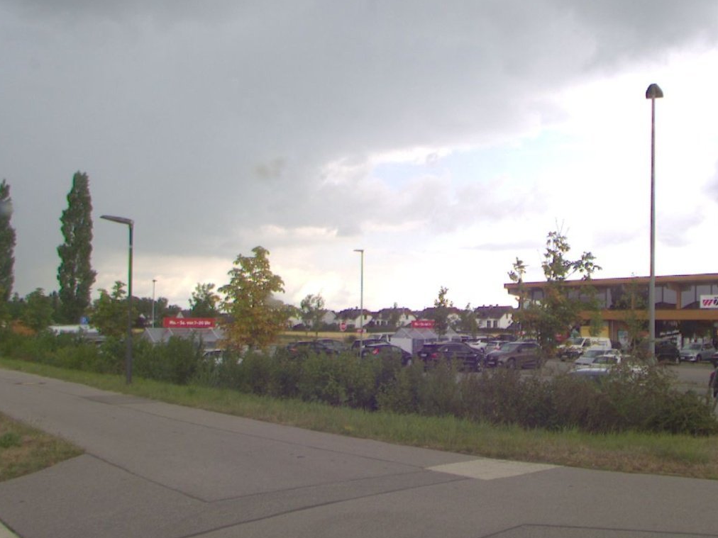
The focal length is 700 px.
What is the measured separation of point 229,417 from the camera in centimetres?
1140

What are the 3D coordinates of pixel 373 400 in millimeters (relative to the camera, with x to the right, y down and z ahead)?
(392, 3123, 17103)

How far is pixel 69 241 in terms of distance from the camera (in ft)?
253

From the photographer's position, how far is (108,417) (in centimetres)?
1138

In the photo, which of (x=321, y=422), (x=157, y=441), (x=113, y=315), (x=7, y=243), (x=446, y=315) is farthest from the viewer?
(x=7, y=243)

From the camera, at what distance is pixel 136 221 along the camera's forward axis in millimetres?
18002

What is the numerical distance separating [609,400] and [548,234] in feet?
16.5

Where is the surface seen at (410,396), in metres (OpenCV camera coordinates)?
(1.15, 2.70, 15.16)

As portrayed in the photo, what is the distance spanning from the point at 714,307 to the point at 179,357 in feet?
179

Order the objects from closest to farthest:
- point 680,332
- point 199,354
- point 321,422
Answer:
1. point 321,422
2. point 199,354
3. point 680,332

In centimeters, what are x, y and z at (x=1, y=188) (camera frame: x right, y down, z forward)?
(-3498, -745, 7375)

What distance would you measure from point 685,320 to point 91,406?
208ft

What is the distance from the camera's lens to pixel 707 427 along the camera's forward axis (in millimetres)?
9107

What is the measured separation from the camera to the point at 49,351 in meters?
36.4

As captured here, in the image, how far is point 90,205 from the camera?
7767cm

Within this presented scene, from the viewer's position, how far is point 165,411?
12.4 meters

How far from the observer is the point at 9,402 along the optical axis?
13615 mm

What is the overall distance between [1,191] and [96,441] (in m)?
72.8

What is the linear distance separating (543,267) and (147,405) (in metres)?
8.38

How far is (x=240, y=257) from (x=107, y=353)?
10559mm

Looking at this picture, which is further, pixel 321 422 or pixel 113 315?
pixel 113 315

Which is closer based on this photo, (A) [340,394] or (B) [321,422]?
(B) [321,422]

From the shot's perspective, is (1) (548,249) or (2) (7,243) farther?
(2) (7,243)
